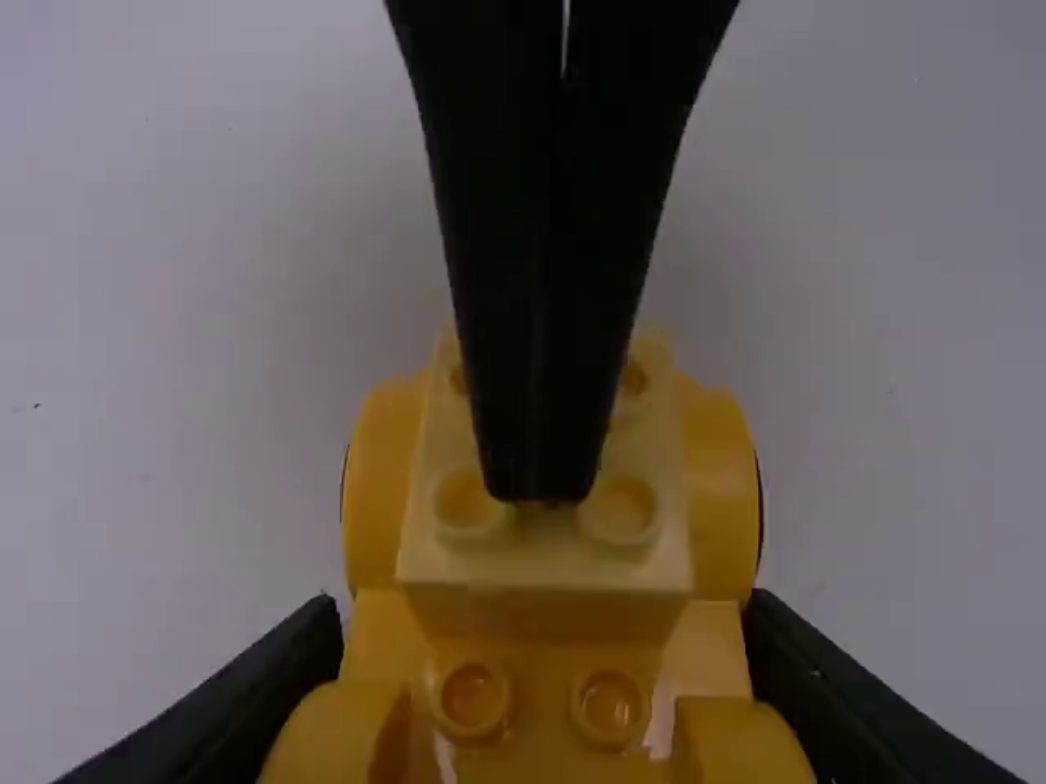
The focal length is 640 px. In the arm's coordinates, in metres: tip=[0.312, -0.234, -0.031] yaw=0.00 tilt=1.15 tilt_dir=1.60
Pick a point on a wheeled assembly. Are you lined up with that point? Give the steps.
Wheeled assembly: at (546, 564)
Where the gripper would land if lowered vertically: (540, 629)
Gap right in the image ≈ 0.003 m
Gap up in the image ≈ -0.005 m (measured parallel to the ground, though from here the point appears above the landing spot)
Image right, in the arm's axes = (cos(yaw), sin(yaw)) = (cos(0.00), sin(0.00)) = (1.000, 0.000)
Image up, in the arm's axes = (-sin(yaw), cos(yaw)) = (0.000, 1.000)
Move = gap right * image right + gap up * image up = 0.003 * (1.000, 0.000) + (-0.005) * (0.000, 1.000) = (0.003, -0.005) m
New position = tip + move = (0.312, -0.234) + (0.003, -0.005) = (0.315, -0.239) m
Length of the move = sqrt(0.003^2 + (-0.005)^2) = 0.006 m
Lined up (within 0.02 m)? 0.006 < 0.02, so yes
